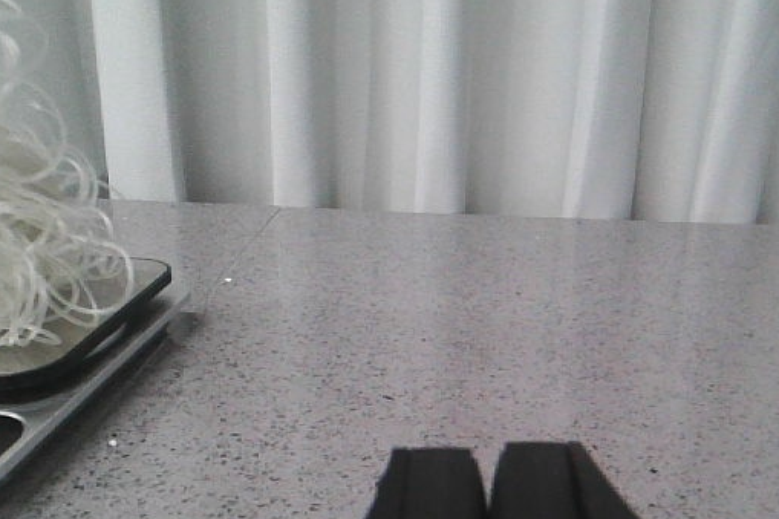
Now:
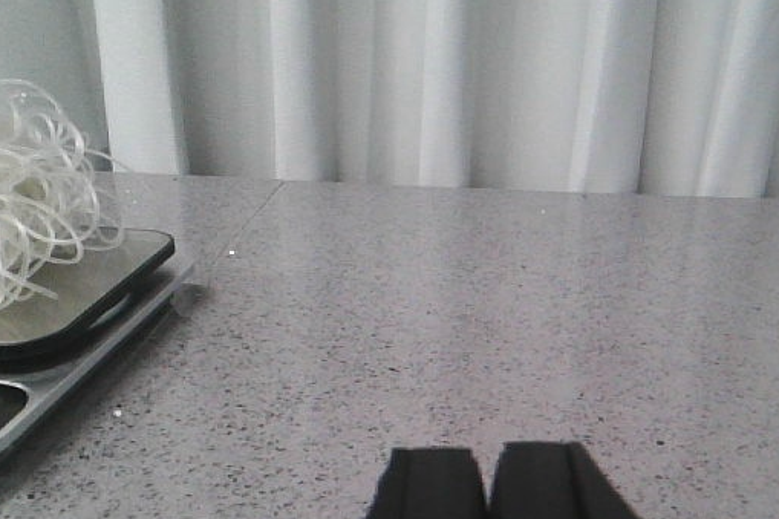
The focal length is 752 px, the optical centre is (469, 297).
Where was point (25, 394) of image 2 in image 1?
[20, 424]
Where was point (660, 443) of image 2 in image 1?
[653, 471]
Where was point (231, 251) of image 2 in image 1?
[227, 279]
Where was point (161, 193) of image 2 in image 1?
[158, 220]
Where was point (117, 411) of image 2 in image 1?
[112, 440]
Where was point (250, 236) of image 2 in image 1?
[246, 263]
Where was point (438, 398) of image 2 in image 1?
[432, 426]
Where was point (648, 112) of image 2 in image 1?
[641, 140]
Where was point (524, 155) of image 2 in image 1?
[518, 182]
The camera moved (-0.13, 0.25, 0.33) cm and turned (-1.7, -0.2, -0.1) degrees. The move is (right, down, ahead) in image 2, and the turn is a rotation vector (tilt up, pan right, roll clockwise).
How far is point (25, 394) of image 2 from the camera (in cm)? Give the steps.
Same point in image 1: (20, 424)
Lens distortion: small
Without the rotation = (20, 424) rotated by (1.7, 0.2, 0.1) degrees = (25, 400)
Shift in y = 400 - 394 = 6 px, too small to triangulate
Estimated depth: about 28.5 cm
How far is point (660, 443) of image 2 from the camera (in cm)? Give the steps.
Same point in image 1: (653, 471)
Lens distortion: small
Without the rotation = (653, 471) rotated by (1.7, 0.2, 0.1) degrees = (654, 448)
Shift in x = 654 - 660 = -6 px, too small to triangulate
Estimated depth: about 31.4 cm
